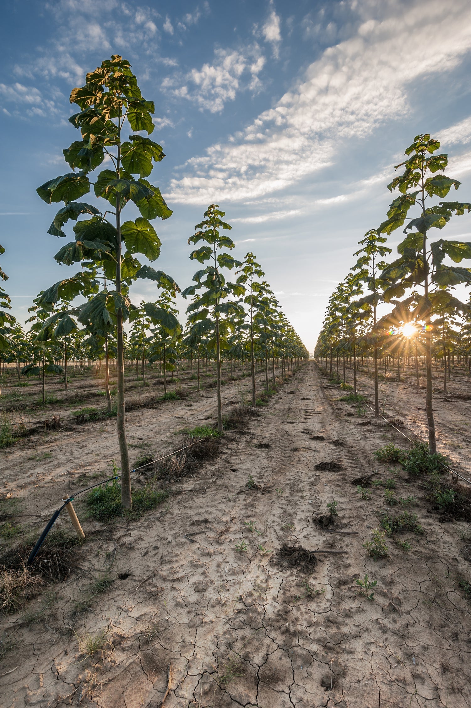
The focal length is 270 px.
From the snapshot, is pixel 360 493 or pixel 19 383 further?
pixel 19 383

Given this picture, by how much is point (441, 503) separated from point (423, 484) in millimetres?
1275

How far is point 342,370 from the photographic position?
57.9 metres

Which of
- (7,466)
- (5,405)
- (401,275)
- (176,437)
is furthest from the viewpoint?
(5,405)

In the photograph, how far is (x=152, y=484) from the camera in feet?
24.2

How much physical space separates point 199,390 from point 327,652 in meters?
24.8

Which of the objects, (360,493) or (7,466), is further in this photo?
(7,466)

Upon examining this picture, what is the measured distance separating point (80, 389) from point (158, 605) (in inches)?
1138

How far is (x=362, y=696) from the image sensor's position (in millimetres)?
2732

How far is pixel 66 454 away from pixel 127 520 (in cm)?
537

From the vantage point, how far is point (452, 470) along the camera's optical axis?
7.39m

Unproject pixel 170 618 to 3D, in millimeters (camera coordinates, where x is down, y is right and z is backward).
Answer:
(3540, -864, -3609)

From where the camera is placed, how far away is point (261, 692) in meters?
2.78

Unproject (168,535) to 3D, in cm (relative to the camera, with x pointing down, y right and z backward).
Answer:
(360, -133, -534)

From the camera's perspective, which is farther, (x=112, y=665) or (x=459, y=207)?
(x=459, y=207)

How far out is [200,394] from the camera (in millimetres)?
24766

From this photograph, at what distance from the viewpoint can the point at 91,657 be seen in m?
3.13

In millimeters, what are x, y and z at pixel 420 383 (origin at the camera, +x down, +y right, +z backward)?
(3382, 20842, -30391)

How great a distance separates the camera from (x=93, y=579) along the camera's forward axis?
4.26 metres

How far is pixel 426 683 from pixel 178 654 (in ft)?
8.79

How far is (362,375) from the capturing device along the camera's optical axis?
43344 mm

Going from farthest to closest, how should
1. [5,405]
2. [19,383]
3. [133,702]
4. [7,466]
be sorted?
[19,383]
[5,405]
[7,466]
[133,702]

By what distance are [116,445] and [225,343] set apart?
600cm
